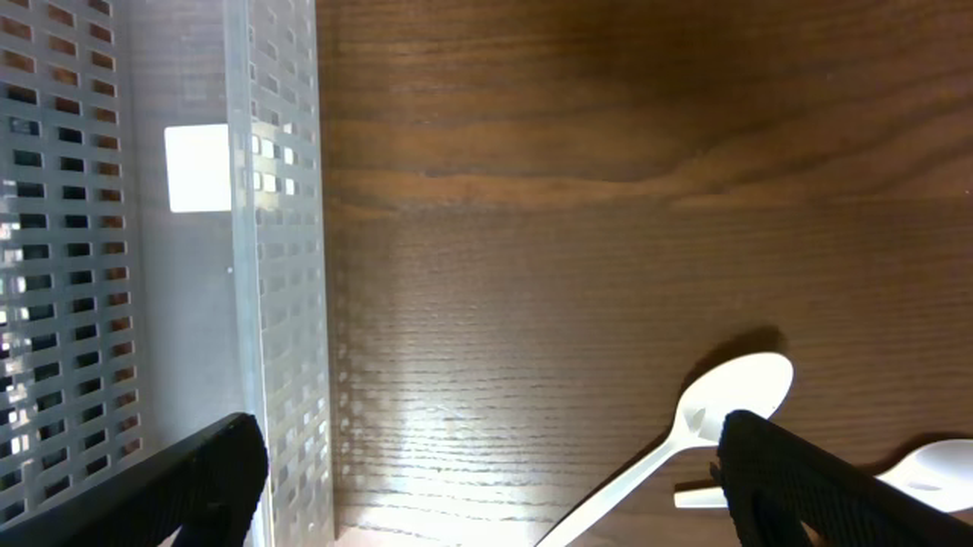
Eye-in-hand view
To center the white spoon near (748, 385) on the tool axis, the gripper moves 13.0 centimetres right and 8.0 centimetres down.
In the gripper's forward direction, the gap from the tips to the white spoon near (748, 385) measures 12.5 centimetres.
